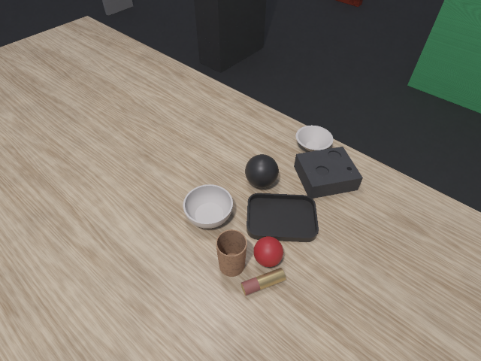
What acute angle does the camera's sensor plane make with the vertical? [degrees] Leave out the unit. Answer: 49
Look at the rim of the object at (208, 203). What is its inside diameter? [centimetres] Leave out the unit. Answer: 8.4
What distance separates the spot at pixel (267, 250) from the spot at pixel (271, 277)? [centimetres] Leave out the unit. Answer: 4.3
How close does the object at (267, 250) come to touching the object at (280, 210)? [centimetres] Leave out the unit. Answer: 1.4
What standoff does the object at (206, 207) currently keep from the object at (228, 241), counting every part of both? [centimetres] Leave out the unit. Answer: 4.4
